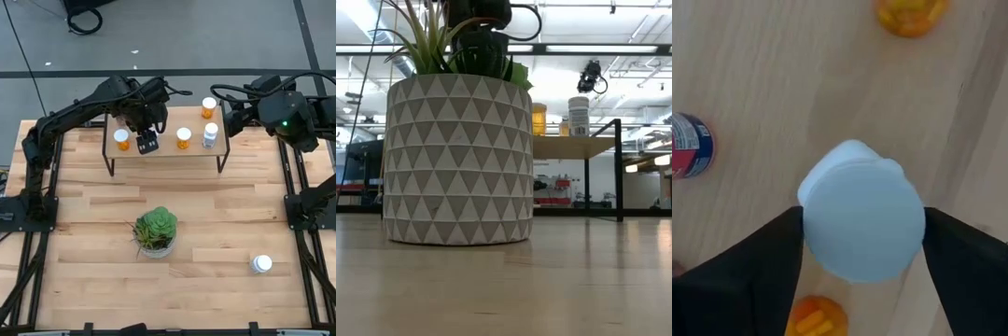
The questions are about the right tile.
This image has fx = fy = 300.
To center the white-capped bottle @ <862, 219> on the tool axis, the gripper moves 3mm left and 9mm up.
